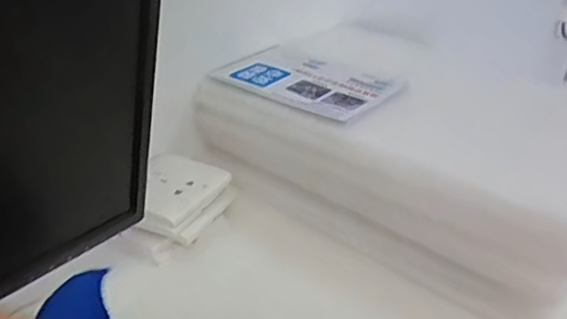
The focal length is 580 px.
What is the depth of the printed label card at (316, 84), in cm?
58.0
